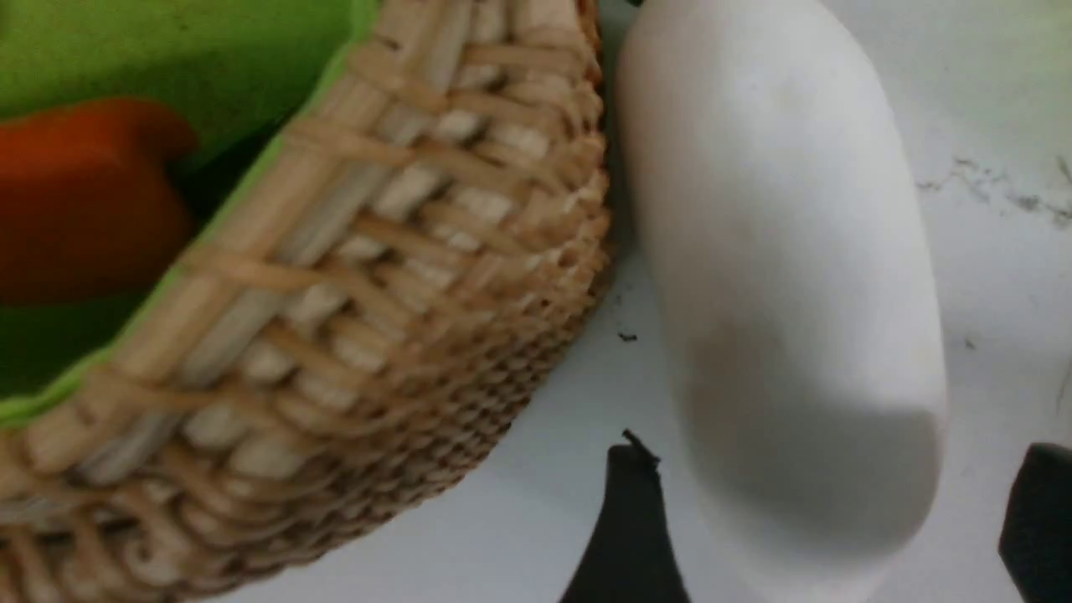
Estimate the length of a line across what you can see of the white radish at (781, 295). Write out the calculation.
Physical size ≈ 4.6 cm
Edge pixels: (664, 319), (932, 266)
Size in the image = √((932 - 664)² + (319 - 266)²) = 273 px
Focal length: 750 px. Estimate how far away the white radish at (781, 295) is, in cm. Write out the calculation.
Distance from the camera = focal length · physical size / size in the image = 750 · 4.6 / 273 = 12.6 cm
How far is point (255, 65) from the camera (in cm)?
19.4
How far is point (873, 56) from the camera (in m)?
0.184
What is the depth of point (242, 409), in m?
0.068
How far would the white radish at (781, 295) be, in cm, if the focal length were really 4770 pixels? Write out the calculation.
Distance from the camera = focal length · physical size / size in the image = 4770 · 4.6 / 273 = 80.4 cm
